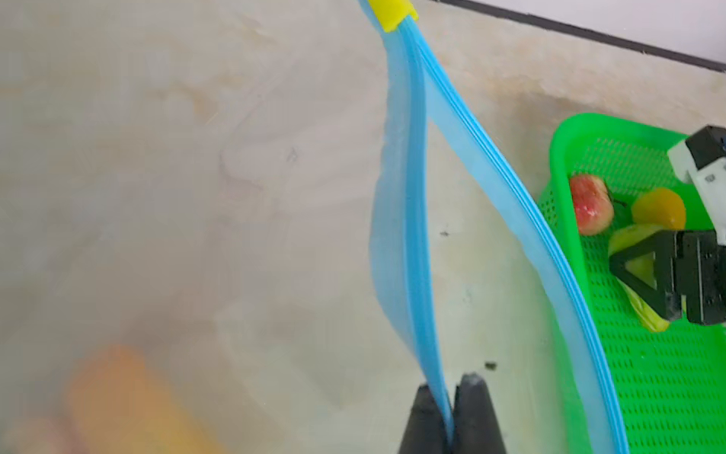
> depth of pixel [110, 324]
Around 392 millimeters.
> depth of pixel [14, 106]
Around 427 millimeters.
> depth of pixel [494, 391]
Around 438 millimeters.
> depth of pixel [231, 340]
Around 406 millimeters.
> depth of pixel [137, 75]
Around 461 millimeters.
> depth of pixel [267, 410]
Around 395 millimeters.
